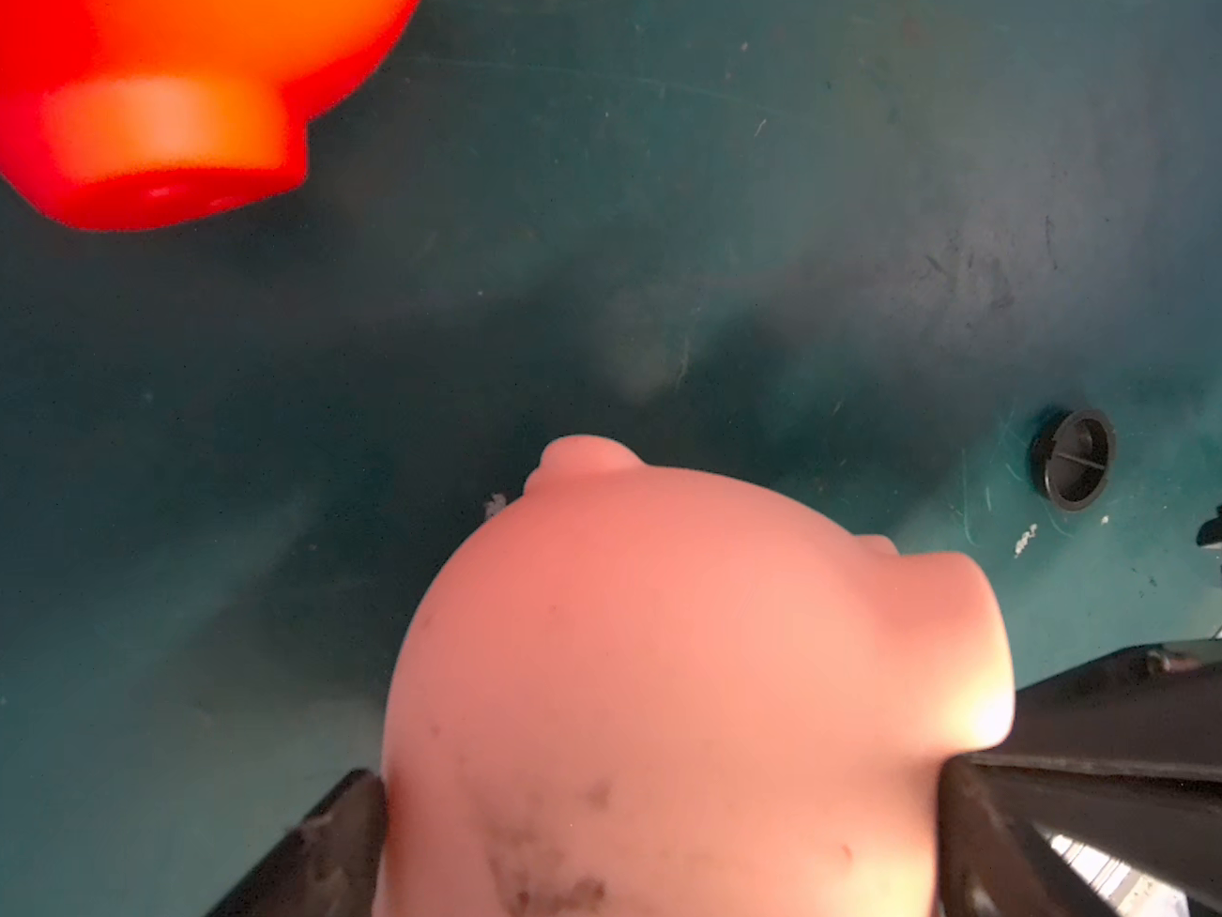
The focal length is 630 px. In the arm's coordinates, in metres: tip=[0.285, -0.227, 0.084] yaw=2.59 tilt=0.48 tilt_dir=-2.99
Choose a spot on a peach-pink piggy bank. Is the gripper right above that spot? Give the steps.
Peach-pink piggy bank: pixel (693, 685)
Going straight down, the gripper lands at: (657, 746)
Gap right in the image ≈ -0.001 m
Gap up in the image ≈ 0.018 m
Image right, in the arm's axes = (cos(yaw), sin(yaw)) = (cos(2.59), sin(2.59)) = (-0.852, 0.524)
Image up, in the arm's axes = (-sin(yaw), cos(yaw)) = (-0.524, -0.852)
Move = gap right * image right + gap up * image up = -0.001 * (-0.852, 0.524) + 0.018 * (-0.524, -0.852) = (-0.009, -0.016) m
Goal = tip + move = (0.285, -0.227) + (-0.009, -0.016) = (0.276, -0.243) m
Length of the move = sqrt((-0.009)^2 + (-0.016)^2) = 0.018 m
Lined up (within 0.02 m)? 0.018 < 0.02, so yes
